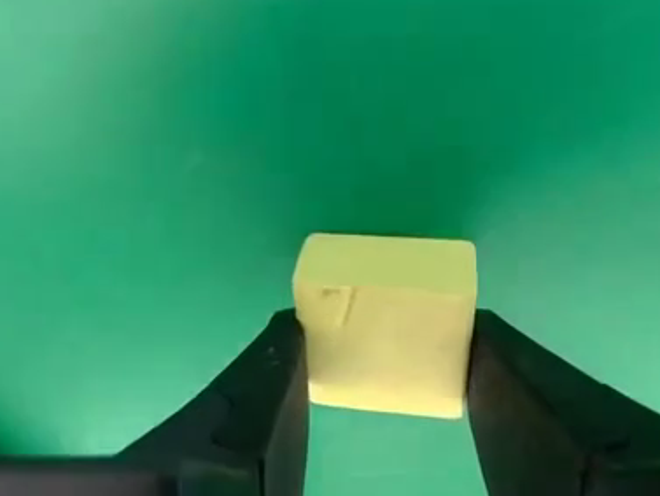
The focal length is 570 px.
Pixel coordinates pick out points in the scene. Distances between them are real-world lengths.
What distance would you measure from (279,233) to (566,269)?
0.214ft

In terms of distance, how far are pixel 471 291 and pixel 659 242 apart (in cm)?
5.9

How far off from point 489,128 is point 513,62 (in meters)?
0.013

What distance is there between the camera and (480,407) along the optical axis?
0.297 feet

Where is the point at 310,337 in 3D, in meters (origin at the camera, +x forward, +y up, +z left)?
(0.099, -0.015, 0.003)

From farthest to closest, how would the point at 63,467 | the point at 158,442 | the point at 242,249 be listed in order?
the point at 242,249 > the point at 158,442 > the point at 63,467

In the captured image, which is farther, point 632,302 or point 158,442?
point 632,302

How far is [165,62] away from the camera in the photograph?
0.348 ft

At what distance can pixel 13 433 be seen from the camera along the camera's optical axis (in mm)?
173

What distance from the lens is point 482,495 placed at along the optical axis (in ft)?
0.532

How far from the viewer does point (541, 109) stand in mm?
107

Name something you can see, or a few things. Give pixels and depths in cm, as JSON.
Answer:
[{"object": "yellow-green block", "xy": [387, 323], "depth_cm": 9.5}]

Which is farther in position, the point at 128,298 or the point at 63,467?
the point at 128,298

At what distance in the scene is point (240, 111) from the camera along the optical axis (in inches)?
4.36

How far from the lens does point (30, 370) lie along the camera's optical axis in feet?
0.514

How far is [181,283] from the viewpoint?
5.38 inches

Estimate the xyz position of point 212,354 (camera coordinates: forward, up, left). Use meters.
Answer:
(0.149, -0.028, 0.031)

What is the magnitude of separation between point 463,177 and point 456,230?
0.042ft
